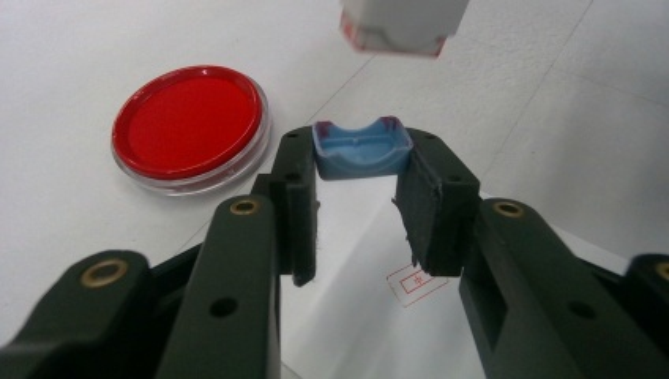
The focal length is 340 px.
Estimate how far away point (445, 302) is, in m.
0.13
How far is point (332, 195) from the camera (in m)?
0.16
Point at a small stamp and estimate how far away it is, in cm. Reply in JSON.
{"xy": [412, 285], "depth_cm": 13.7}
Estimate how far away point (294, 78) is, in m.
0.21
